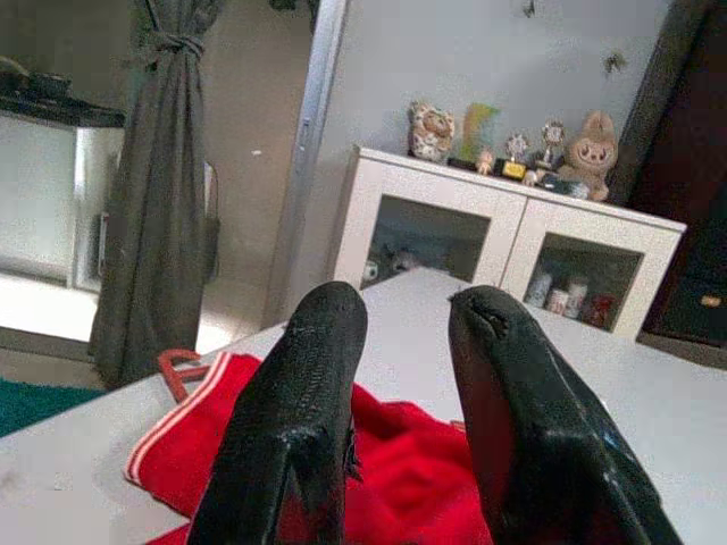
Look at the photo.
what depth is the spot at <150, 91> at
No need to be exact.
Looks like 108 cm.
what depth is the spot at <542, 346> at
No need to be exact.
Looks like 7 cm.
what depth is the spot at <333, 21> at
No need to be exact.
Looks like 121 cm.
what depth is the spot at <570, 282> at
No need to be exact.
Looks like 115 cm.
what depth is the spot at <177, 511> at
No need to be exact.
Looks like 23 cm.
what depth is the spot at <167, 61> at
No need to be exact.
Looks like 108 cm.
